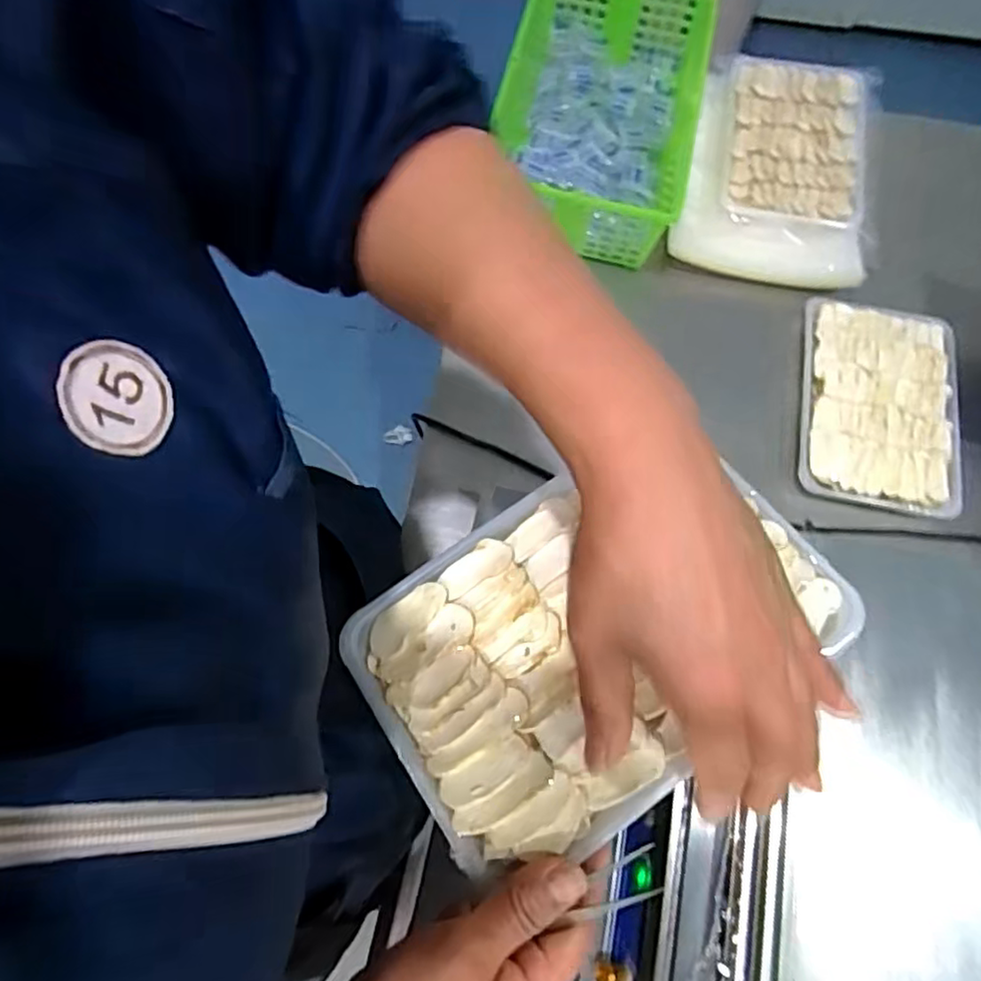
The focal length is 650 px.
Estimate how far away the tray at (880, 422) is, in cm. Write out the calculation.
Opposite edges: (879, 308), (879, 509)
Real span: about 21.0 cm
Span in pixels = 509 - 308 = 201 px
Distance = focal length * real span / span in pixels = 650 * 21.0 / 201 = 67.9 cm
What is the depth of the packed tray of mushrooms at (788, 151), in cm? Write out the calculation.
Opposite edges: (796, 61), (796, 220)
Real span: about 18.0 cm
Span in pixels = 220 - 61 = 159 px
Distance = focal length * real span / span in pixels = 650 * 18.0 / 159 = 73.6 cm
